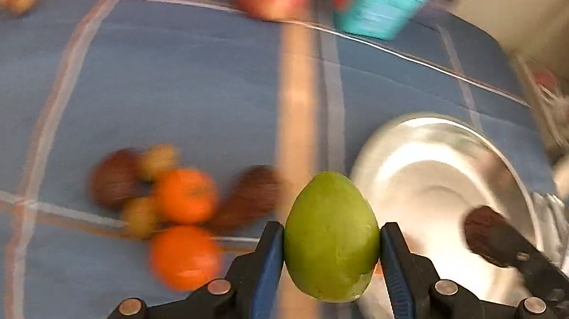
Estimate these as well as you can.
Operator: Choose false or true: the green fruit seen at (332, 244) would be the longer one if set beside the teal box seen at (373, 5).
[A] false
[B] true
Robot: [A] false
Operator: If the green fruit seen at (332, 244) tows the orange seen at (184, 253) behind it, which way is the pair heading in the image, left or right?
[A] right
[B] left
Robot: [A] right
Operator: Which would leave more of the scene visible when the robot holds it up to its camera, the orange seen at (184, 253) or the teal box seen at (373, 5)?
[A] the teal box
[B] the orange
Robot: [B] the orange
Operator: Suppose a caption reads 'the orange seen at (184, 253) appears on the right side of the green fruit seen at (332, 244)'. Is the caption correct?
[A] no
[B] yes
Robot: [A] no
